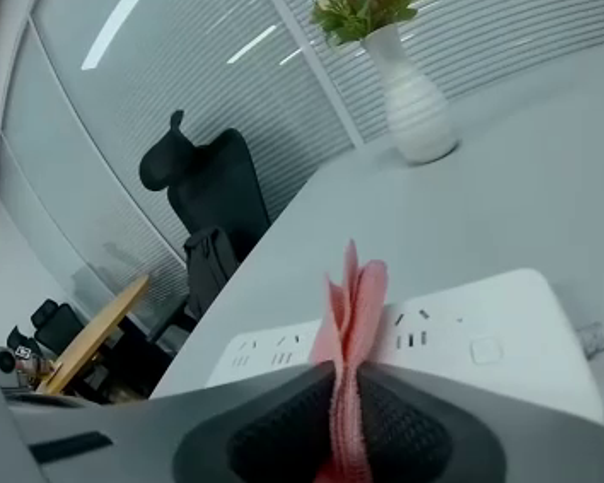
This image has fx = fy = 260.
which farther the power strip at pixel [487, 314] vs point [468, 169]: point [468, 169]
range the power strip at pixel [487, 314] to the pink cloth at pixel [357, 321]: 0.06 m
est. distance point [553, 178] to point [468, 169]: 0.11 m
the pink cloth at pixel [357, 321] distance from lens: 0.11 m
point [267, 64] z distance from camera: 0.75 m
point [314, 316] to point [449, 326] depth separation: 0.12 m
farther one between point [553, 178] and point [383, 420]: point [553, 178]
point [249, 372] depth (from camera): 0.17 m
